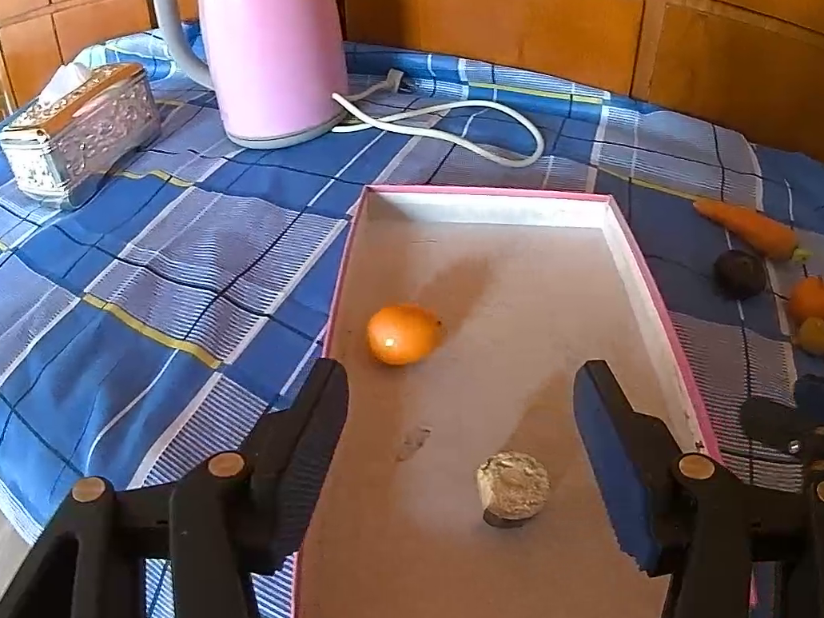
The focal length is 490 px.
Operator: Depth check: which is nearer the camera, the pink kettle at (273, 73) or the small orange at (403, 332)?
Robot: the small orange
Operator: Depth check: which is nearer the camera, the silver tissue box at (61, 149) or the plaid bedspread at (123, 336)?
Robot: the plaid bedspread
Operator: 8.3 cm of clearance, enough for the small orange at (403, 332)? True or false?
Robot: true
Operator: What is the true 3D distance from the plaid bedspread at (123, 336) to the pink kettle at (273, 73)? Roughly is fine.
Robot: 0.27 m
